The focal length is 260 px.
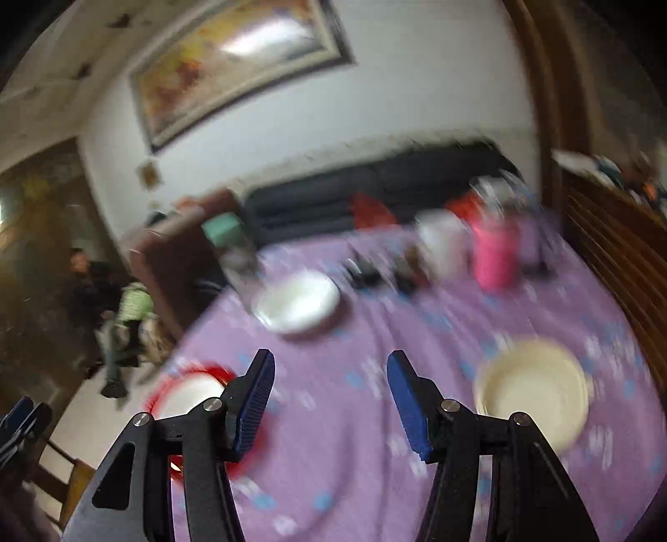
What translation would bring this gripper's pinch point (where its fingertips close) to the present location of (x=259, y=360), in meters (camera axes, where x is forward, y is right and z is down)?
(-0.023, -0.032, -0.005)

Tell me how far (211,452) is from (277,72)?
1.959 m

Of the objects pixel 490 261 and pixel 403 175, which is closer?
pixel 490 261

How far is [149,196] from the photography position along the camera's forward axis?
2.040 meters

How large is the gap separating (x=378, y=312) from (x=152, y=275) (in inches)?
50.34

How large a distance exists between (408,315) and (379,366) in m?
0.112

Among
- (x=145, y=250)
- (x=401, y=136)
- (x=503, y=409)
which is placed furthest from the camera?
(x=401, y=136)

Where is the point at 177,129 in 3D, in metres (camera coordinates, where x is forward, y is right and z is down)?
(1.586, -1.292, -1.353)

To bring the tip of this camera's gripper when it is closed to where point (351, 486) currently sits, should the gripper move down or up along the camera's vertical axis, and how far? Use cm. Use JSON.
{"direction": "down", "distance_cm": 17.7}

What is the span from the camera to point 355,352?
37.8 cm

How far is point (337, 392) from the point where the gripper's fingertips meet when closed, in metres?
0.225

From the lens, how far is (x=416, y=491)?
0.627 ft

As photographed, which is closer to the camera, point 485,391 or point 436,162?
point 485,391

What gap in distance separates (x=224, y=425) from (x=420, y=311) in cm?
39.0

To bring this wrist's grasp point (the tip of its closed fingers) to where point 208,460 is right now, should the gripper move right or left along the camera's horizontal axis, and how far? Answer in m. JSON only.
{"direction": "left", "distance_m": 0.033}

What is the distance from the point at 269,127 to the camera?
152.3 centimetres

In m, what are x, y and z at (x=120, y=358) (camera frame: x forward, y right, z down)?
(1.416, -1.597, 0.537)

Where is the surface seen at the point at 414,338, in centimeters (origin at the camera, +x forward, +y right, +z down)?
(36.8, 12.9, 7.6)

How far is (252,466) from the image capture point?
0.832 feet

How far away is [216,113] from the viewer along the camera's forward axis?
1.487 metres

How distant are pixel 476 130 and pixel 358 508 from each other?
1882 mm

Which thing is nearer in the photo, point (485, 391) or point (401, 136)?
point (485, 391)

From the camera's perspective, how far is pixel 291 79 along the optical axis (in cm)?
128.5

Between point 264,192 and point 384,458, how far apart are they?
5.661 ft

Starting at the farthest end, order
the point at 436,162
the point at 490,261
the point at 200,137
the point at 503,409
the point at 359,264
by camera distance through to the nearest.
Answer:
the point at 200,137 > the point at 436,162 > the point at 359,264 > the point at 490,261 > the point at 503,409

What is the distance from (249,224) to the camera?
1673mm

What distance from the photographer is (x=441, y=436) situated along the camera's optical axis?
0.212 ft
